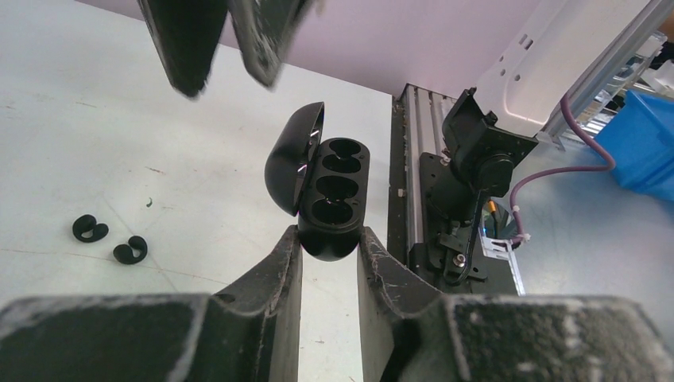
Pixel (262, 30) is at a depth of 12.0 cm.
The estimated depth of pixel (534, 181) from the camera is 54.2 cm.
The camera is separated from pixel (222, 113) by 46.7 cm.
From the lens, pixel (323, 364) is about 28.0 cm away.
